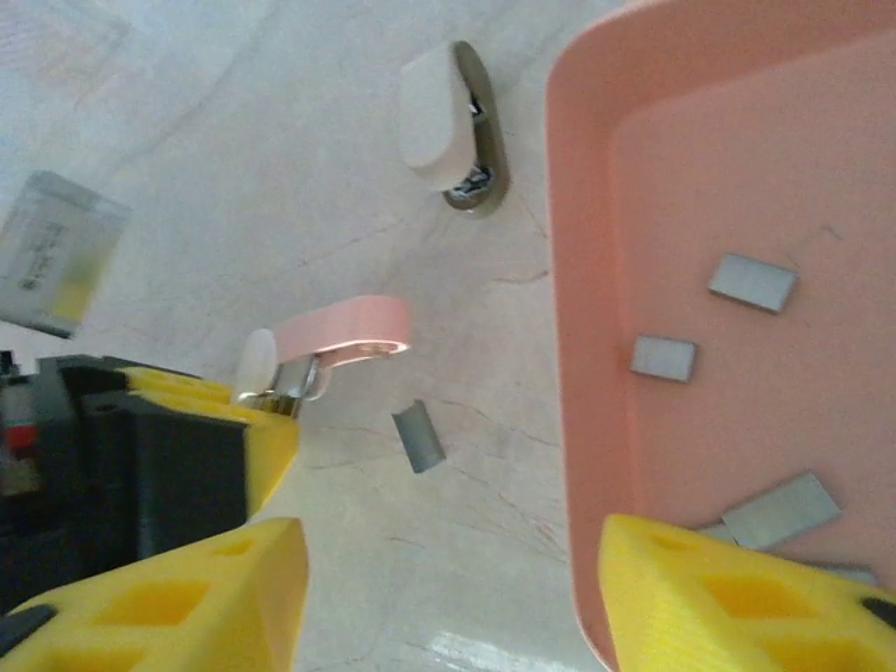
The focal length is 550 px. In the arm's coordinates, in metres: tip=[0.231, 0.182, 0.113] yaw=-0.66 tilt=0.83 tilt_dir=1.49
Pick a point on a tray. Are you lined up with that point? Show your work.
Tray: at (588, 350)
Where the gripper would land if it went straight down: (567, 513)
Offset right in the picture: about 0.003 m
Offset up in the picture: about 0.044 m
Picture right, in the arm's axes = (cos(yaw), sin(yaw)) = (cos(-0.66), sin(-0.66)) = (0.790, -0.613)
Picture up, in the arm's axes = (-sin(yaw), cos(yaw)) = (0.613, 0.790)
Move = offset right * picture right + offset up * picture up = 0.003 * (0.790, -0.613) + 0.044 * (0.613, 0.790) = (0.029, 0.033) m
Target = tip + move = (0.231, 0.182) + (0.029, 0.033) = (0.260, 0.215) m
Length of the move = sqrt(0.029^2 + 0.033^2) = 0.044 m
Lined up (within 0.02 m)? 0.044 >= 0.02, so no
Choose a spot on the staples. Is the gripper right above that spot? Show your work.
Staples: at (752, 282)
Where the gripper would land if it went straight down: (567, 513)
Offset right in the picture: about 0.047 m
Offset up in the picture: about 0.063 m
Picture right, in the arm's axes = (cos(yaw), sin(yaw)) = (cos(-0.66), sin(-0.66)) = (0.790, -0.613)
Picture up, in the arm's axes = (-sin(yaw), cos(yaw)) = (0.613, 0.790)
Move = offset right * picture right + offset up * picture up = 0.047 * (0.790, -0.613) + 0.063 * (0.613, 0.790) = (0.076, 0.021) m
Target = tip + move = (0.231, 0.182) + (0.076, 0.021) = (0.307, 0.203) m
Length of the move = sqrt(0.076^2 + 0.021^2) = 0.079 m
Lined up (within 0.02 m)? 0.079 >= 0.02, so no
